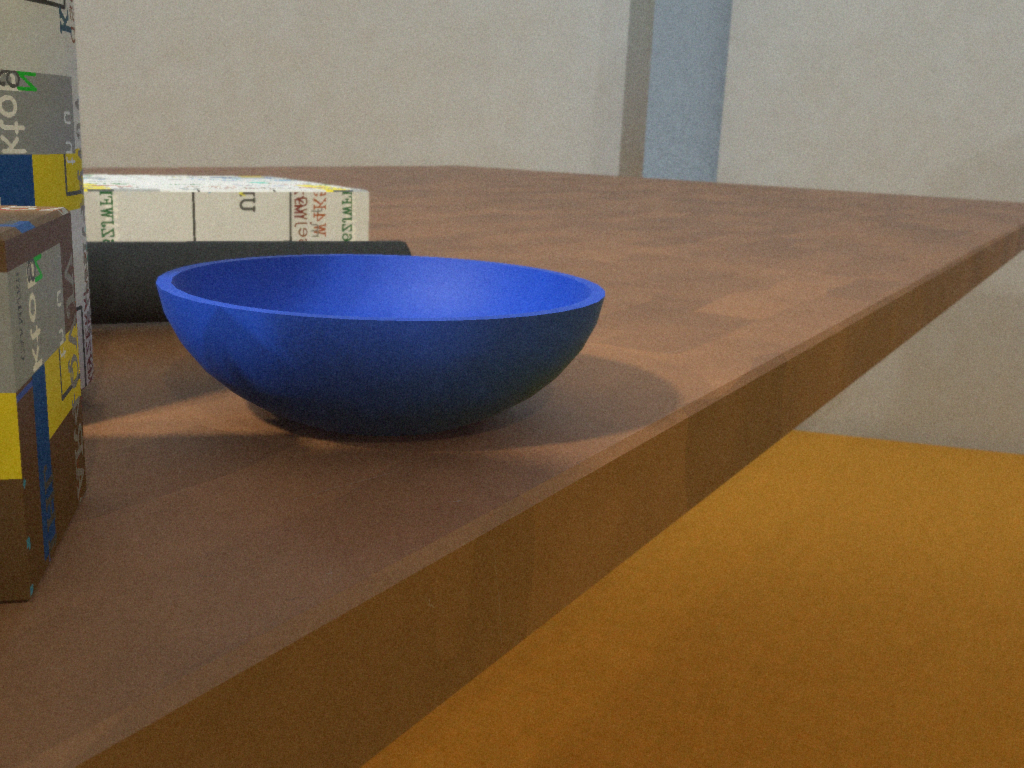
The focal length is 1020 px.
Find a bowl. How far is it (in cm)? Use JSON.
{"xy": [380, 353], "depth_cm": 18.4}
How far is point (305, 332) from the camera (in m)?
0.183
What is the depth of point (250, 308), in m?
0.187
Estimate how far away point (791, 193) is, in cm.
139.2
